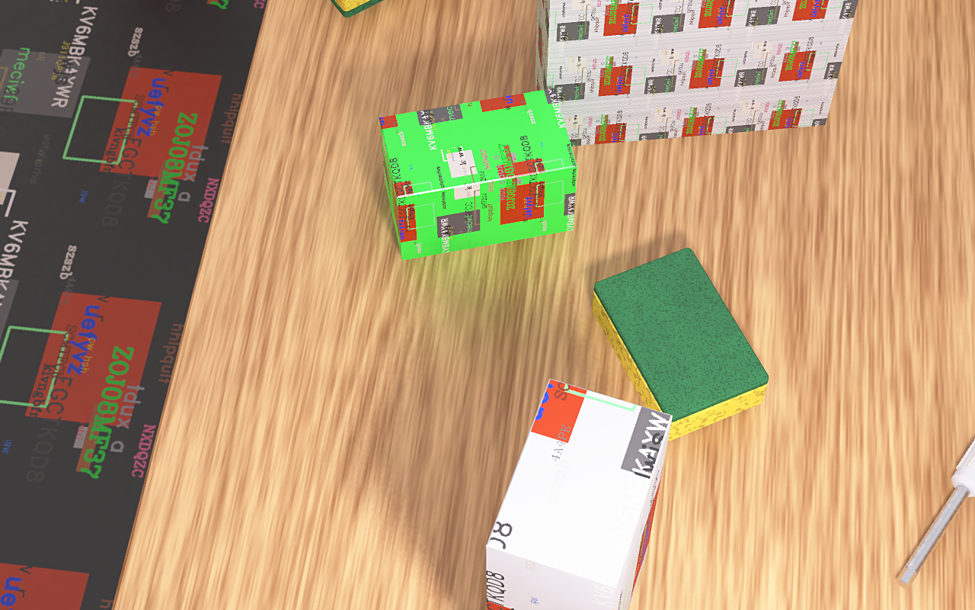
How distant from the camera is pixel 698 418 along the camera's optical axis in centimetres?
104.1

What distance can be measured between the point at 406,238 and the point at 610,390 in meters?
0.165

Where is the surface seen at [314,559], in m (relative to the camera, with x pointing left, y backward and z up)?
(0.103, -1.012, -0.151)

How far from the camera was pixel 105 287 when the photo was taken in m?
2.083

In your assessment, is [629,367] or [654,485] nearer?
[654,485]

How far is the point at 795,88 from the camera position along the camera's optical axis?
1140 millimetres

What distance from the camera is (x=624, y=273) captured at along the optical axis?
1.079 m

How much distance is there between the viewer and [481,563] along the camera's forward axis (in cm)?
101.0

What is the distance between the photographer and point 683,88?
1.129 m

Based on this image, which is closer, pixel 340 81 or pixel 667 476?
pixel 667 476

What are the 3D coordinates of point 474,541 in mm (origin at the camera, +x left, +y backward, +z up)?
(8, -1017, -141)

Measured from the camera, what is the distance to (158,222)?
6.999ft

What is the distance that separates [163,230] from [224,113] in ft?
0.639

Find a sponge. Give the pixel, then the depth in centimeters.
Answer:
(679, 342), 105.2 centimeters

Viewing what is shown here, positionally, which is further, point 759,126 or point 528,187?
point 759,126

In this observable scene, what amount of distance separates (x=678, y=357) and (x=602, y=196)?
6.01 inches

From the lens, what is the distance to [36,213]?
214.1cm

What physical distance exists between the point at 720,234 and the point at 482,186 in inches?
6.78
